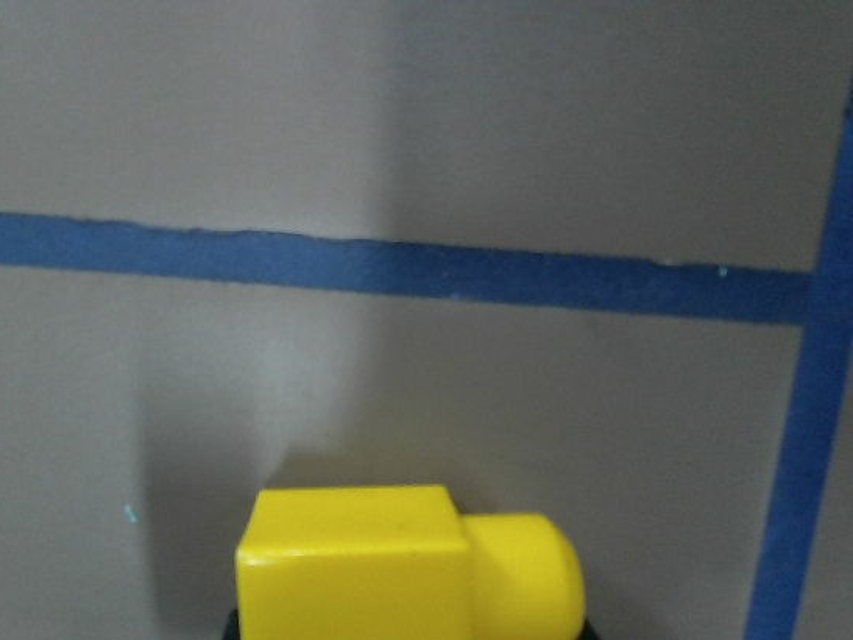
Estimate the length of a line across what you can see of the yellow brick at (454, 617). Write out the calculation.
True size: about 6.4 cm
Edge pixels: (239, 617), (585, 617)
Size in the image = 585 - 239 = 346 px
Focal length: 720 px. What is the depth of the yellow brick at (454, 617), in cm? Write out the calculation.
Distance from the camera = focal length * true size / size in the image = 720 * 6.4 / 346 = 13.3 cm
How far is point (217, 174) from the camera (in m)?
0.155
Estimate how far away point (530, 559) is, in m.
0.136
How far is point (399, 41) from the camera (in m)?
0.147
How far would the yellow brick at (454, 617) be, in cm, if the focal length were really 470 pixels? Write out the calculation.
Distance from the camera = focal length * true size / size in the image = 470 * 6.4 / 346 = 8.7 cm
